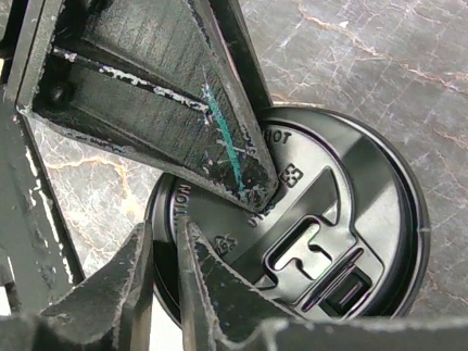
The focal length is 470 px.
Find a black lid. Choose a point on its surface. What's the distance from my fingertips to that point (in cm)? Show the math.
Where the fingertips would meet: at (166, 231), depth: about 15.0 cm
Black lid: at (328, 250), depth: about 13.9 cm
Forward = object depth - fingertip depth = 13.9 - 15.0 = -1.1 cm
Right of the fingertips: about 4.8 cm
Down from the fingertips: about 0.5 cm
Straight-line distance = sqrt(forward^2 + right^2 + down^2) = sqrt((-1.1)^2 + 4.8^2 + 0.5^2) = 4.9 cm
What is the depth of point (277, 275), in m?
0.143
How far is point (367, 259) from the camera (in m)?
0.134
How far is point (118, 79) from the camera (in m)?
0.139
